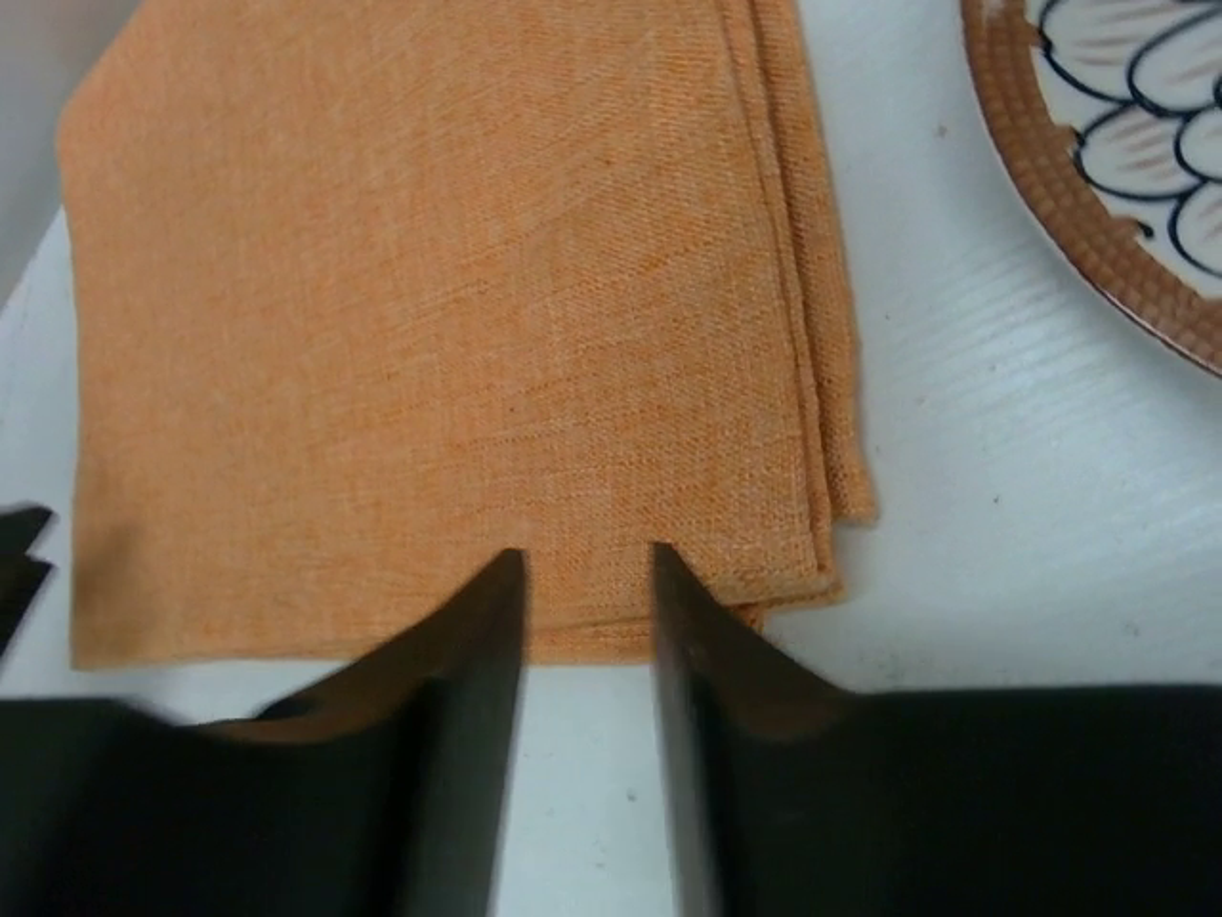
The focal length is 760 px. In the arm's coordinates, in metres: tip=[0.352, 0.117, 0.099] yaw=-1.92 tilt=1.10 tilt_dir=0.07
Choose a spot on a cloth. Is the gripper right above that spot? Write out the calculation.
Cloth: pixel (451, 281)
Spot straight below the gripper: (722, 551)
Error right in the picture ≈ -0.109 m
Error up in the picture ≈ 0.093 m
Picture right, in the arm's axes = (cos(yaw), sin(yaw)) = (cos(-1.92), sin(-1.92)) = (-0.342, -0.940)
Picture up, in the arm's axes = (-sin(yaw), cos(yaw)) = (0.940, -0.342)
Move = error right × picture right + error up × picture up = -0.109 × (-0.342, -0.940) + 0.093 × (0.940, -0.342) = (0.125, 0.071) m
New position = tip + move = (0.352, 0.117) + (0.125, 0.071) = (0.477, 0.188) m
Length of the move = √(0.125² + 0.071²) = 0.144 m
Lined up (within 0.02 m)? 0.144 ≥ 0.02, so no
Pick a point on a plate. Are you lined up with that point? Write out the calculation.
Plate: pixel (1096, 90)
Spot straight below the gripper: (722, 551)
Error right in the picture ≈ 0.085 m
Error up in the picture ≈ 0.088 m
Picture right, in the arm's axes = (cos(yaw), sin(yaw)) = (cos(-1.92), sin(-1.92)) = (-0.342, -0.940)
Picture up, in the arm's axes = (-sin(yaw), cos(yaw)) = (0.940, -0.342)
Move = error right × picture right + error up × picture up = 0.085 × (-0.342, -0.940) + 0.088 × (0.940, -0.342) = (0.054, -0.110) m
New position = tip + move = (0.352, 0.117) + (0.054, -0.110) = (0.406, 0.007) m
Length of the move = √(0.054² + (-0.110)²) = 0.123 m
Lined up (within 0.02 m)? 0.123 ≥ 0.02, so no
